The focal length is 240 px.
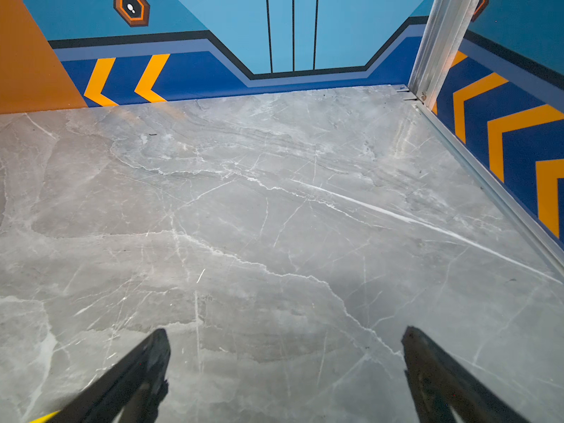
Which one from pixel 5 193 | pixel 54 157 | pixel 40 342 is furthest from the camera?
pixel 54 157

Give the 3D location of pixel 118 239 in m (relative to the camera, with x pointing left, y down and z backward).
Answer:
(0.148, 0.024, -0.219)

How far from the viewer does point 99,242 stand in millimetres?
218

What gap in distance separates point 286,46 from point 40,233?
15.12 inches

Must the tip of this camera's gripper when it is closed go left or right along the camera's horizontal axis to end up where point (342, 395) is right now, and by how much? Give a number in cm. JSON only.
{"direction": "right", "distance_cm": 3.6}

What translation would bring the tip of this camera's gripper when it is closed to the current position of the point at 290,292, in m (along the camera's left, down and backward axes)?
(-0.006, 0.009, -0.087)

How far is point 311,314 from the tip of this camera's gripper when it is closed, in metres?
0.082

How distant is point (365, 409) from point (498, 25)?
0.426 m

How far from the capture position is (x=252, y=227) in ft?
0.724

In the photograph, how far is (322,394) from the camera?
0.473ft

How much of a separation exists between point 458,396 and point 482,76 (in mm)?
408

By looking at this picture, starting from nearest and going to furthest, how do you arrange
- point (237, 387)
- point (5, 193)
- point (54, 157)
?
1. point (237, 387)
2. point (5, 193)
3. point (54, 157)

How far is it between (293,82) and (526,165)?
13.59 inches

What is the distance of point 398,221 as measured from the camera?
0.218 m

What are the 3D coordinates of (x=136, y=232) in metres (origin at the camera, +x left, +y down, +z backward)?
(0.135, 0.018, -0.223)

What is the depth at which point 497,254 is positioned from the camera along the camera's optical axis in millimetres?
194

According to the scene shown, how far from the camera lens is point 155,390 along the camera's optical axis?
87 millimetres

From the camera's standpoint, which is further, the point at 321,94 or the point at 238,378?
the point at 321,94

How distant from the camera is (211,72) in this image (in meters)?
0.392

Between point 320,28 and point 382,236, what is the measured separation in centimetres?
32.6

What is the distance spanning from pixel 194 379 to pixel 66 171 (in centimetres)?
27.5

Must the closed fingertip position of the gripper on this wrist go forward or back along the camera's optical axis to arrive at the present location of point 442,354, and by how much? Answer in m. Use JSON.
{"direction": "back", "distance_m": 0.020}

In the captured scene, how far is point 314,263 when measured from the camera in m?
0.197

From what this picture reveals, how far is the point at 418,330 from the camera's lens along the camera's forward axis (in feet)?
0.287

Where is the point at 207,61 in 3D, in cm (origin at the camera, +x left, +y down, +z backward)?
(12.0, -22.7, -37.9)

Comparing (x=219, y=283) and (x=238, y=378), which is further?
(x=219, y=283)

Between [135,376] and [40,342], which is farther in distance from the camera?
[40,342]
